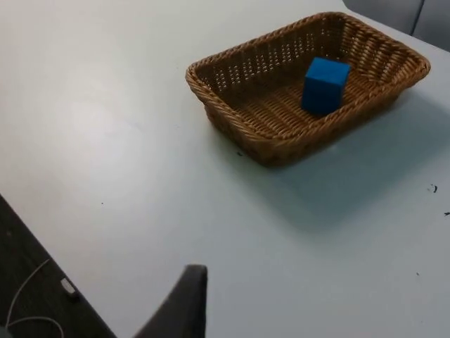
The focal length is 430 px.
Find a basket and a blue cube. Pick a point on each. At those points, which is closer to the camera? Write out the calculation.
Basket: pixel (249, 84), depth ≈ 59.9 cm
Blue cube: pixel (327, 75), depth ≈ 52.9 cm
Depths: 52.9 < 59.9
Closer: blue cube
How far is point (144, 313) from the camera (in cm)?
38.8
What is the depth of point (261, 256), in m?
0.430
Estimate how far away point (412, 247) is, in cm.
44.3
